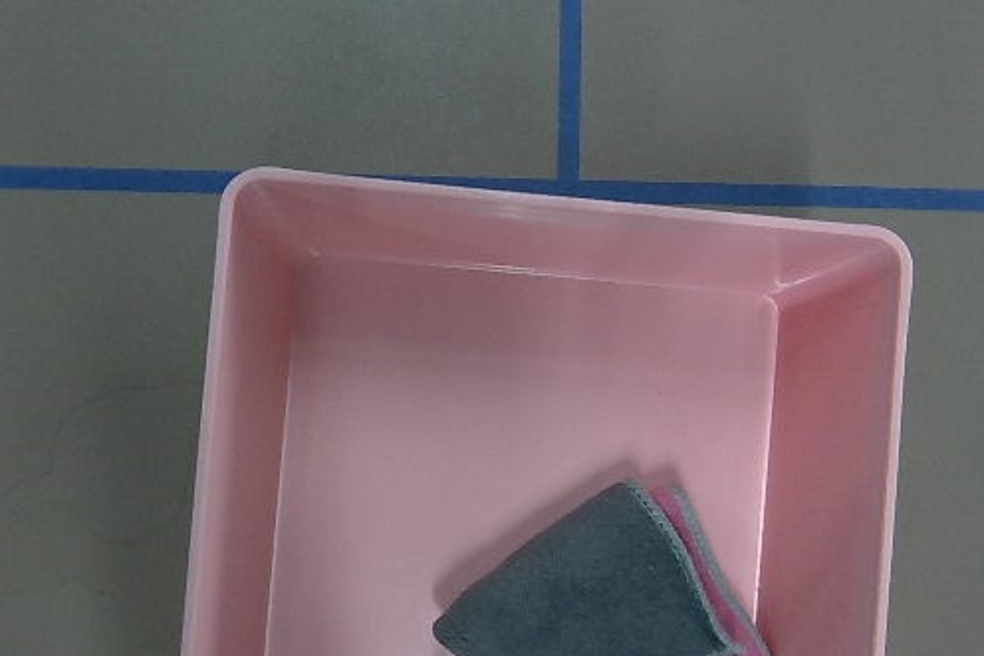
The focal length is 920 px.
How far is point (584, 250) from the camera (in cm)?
37.9
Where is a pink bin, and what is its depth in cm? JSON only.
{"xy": [445, 363], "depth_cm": 41.9}
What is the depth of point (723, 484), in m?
0.427
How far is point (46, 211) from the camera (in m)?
0.411
